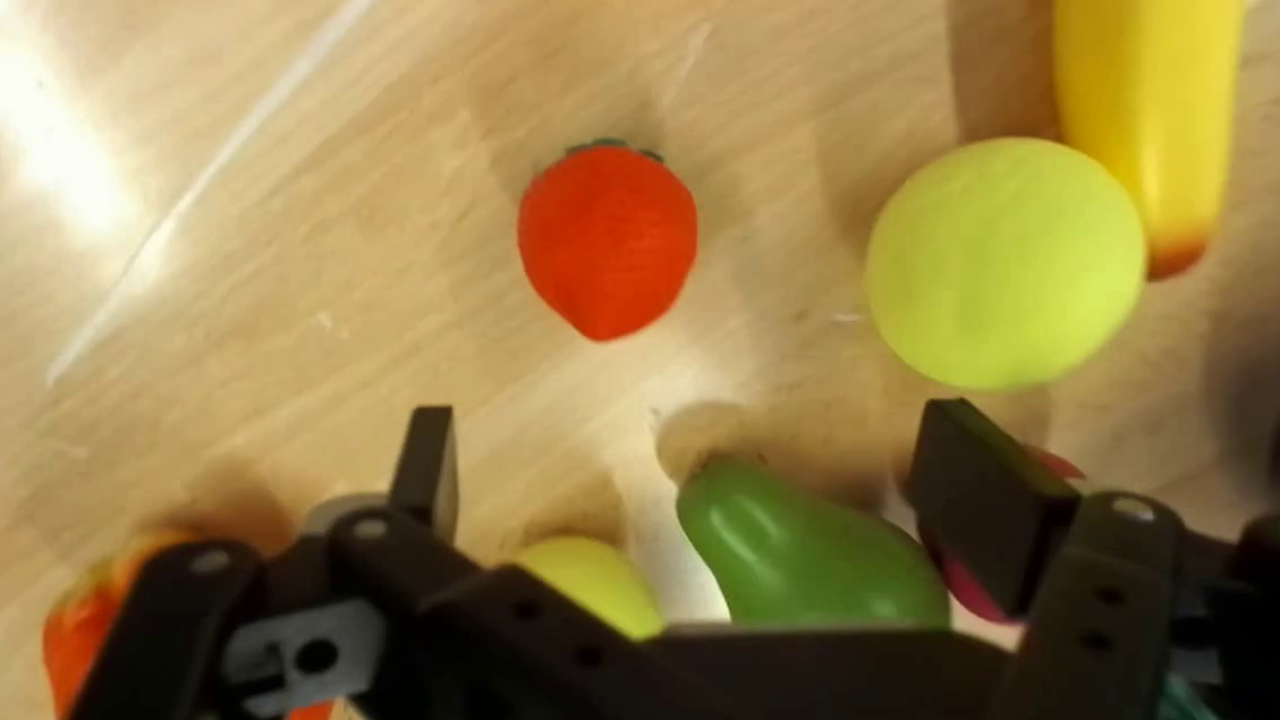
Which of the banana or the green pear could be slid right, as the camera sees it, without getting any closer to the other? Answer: the banana
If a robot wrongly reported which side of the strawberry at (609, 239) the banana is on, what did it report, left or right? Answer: left
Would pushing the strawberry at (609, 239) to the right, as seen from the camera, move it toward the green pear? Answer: yes
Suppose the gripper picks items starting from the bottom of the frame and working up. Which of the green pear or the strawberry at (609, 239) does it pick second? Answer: the strawberry
